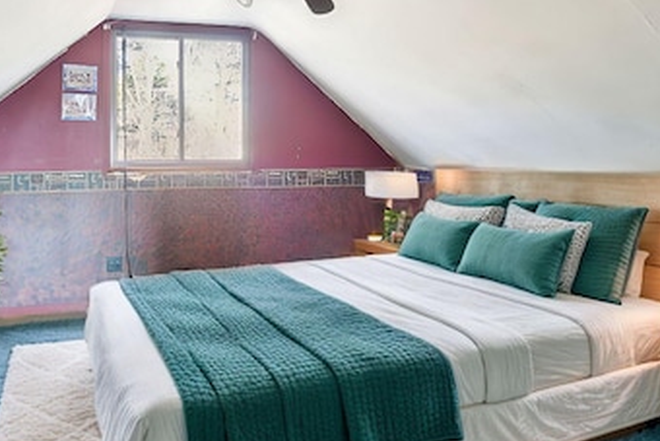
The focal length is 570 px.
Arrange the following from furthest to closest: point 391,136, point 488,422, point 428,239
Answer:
point 391,136 > point 428,239 > point 488,422

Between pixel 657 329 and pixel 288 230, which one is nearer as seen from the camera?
pixel 657 329

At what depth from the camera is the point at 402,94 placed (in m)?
4.14

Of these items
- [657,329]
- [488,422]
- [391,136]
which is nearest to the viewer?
[488,422]

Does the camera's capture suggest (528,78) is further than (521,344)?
Yes

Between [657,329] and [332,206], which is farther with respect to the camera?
[332,206]

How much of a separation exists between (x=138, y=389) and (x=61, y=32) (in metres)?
2.48

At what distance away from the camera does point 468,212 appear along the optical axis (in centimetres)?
398

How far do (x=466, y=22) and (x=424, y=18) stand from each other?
10.0 inches

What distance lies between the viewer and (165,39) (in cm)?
443

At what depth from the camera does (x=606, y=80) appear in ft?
9.59

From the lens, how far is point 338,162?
516cm

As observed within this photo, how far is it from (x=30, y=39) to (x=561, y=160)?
3263 mm

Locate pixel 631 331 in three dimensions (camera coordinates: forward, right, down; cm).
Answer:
(289, 132, 48)

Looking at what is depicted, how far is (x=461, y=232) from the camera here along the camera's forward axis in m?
3.75

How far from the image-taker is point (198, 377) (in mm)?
1951

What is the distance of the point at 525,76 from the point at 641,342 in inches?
54.8

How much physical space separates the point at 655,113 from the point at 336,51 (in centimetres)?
199

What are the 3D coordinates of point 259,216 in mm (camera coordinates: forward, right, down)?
(4879, -625, -44)

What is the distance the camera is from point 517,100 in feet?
11.3

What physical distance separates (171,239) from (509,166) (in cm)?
260

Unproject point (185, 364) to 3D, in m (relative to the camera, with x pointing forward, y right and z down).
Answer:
(2.05, -0.52, 0.51)

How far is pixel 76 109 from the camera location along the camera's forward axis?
4.15m
